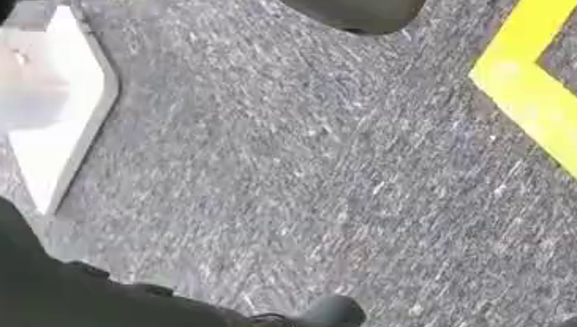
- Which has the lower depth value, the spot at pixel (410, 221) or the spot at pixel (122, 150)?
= spot at pixel (410, 221)
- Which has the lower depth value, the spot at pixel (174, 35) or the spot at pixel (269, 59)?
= spot at pixel (269, 59)
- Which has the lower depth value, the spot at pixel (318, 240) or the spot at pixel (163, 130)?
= spot at pixel (318, 240)
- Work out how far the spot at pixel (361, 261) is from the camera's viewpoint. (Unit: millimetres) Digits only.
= 813
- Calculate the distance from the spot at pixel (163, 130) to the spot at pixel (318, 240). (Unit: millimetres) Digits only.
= 383
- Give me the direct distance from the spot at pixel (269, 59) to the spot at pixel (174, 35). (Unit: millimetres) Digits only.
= 239
